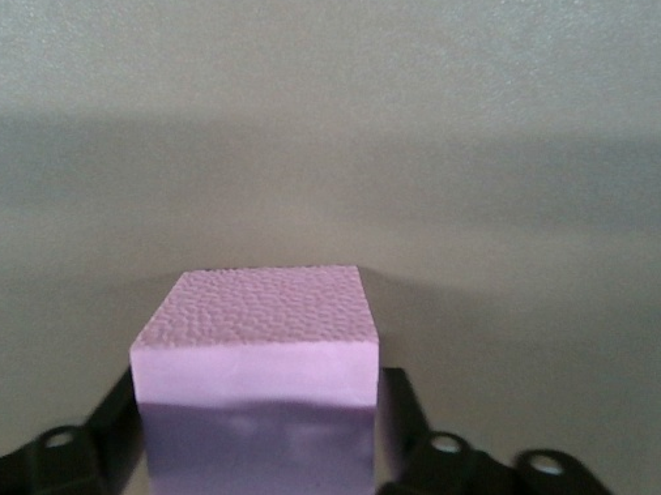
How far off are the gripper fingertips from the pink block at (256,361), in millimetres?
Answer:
53 mm
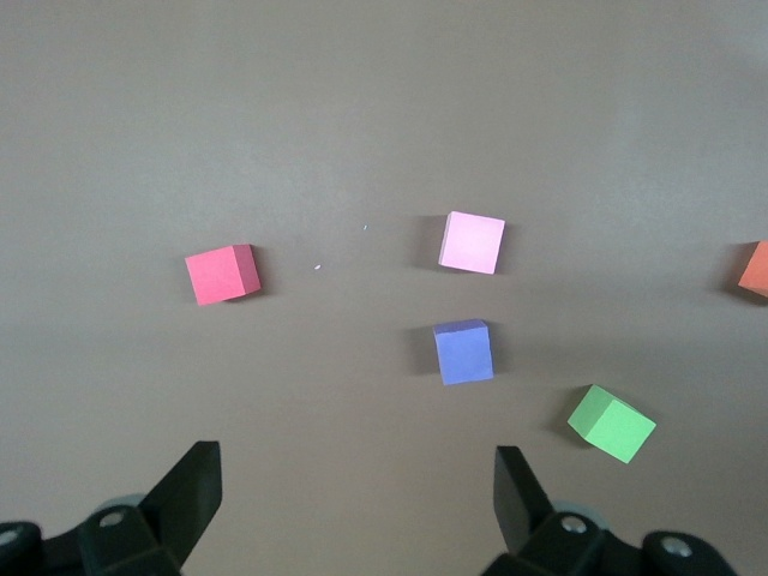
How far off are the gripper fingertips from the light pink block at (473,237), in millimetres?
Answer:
396 mm
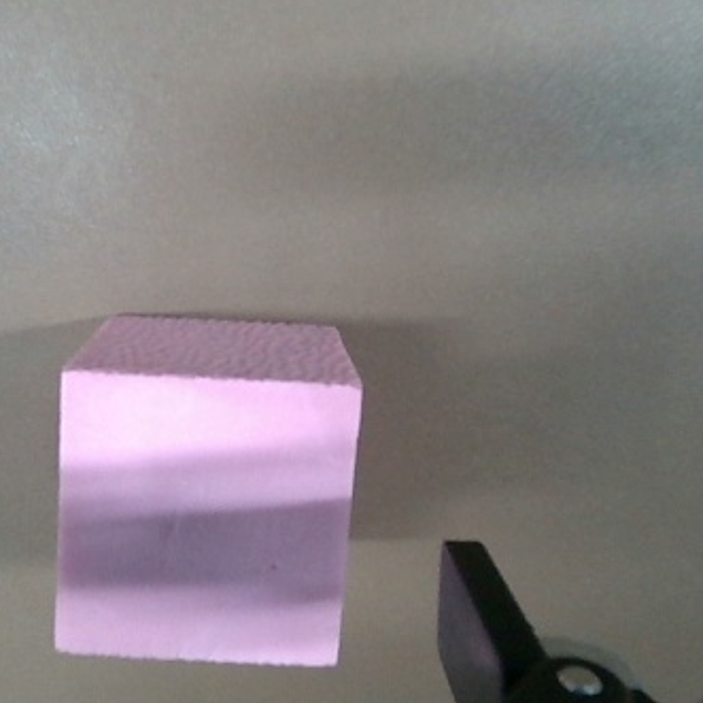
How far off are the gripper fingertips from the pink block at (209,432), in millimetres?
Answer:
30 mm
